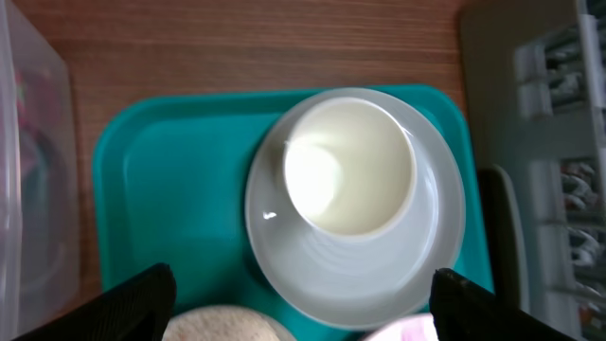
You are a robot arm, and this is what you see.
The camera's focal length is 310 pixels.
To get the tool pointing straight at the white cup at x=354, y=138, which way do I go and by how much?
1.2 in right, then 0.3 in up
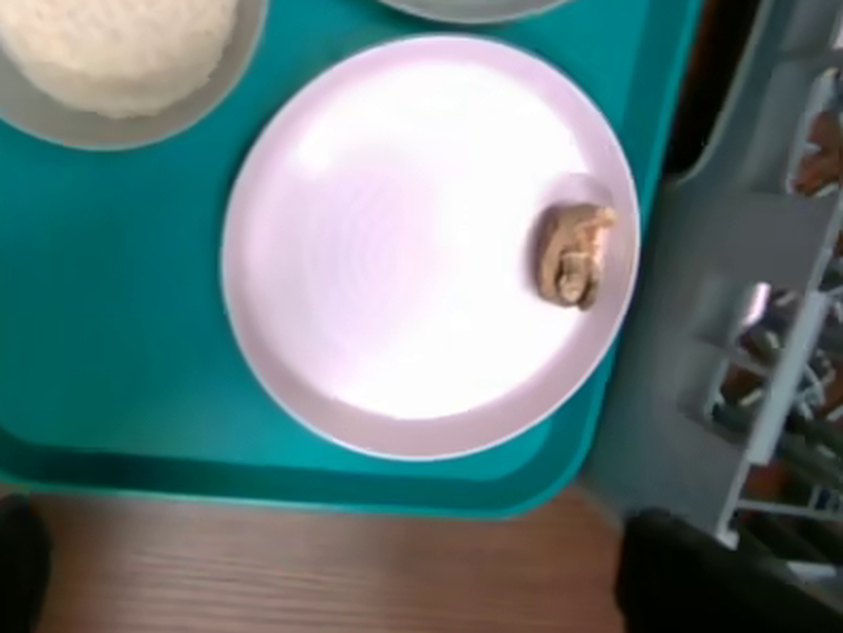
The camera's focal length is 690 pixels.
To get the tool pointing straight at the small grey bowl at x=34, y=112, which way do I go and by how much?
4.4 in left, then 0.8 in up
